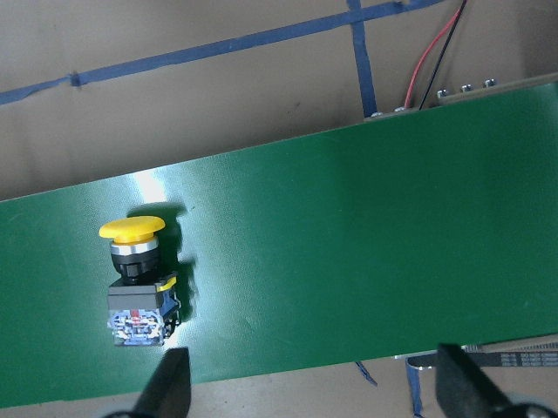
Question: How far does the camera sit from the spot at [3, 394] (m)? Leave out the unit.
Answer: 0.299

Question: The spot at [316, 24] — depth (m)? Leave out the unit.
Answer: 0.317

Question: what is distance of the spot at [275, 196] to the camera
[m] Leave out the unit.
Answer: 0.264

Question: Report the point-to-point distance between the spot at [131, 326] and the spot at [275, 196]. [m] Leave out the unit.
Answer: 0.122

Question: Please compute the straight-line distance between the spot at [431, 128] and the spot at [349, 197]. [m] Leave out the unit.
Answer: 0.065

Question: Checking: how far is the spot at [349, 197] from my camera right now (m)? Leave out the unit.
Answer: 0.259

Question: In three-dimensional space, how far apart are the spot at [88, 161] and the spot at [3, 394] (m)? Leave out the unit.
Answer: 0.191

Question: Please report the distance between the lens and the spot at [431, 128]. [m] Leave out the unit.
Answer: 0.249

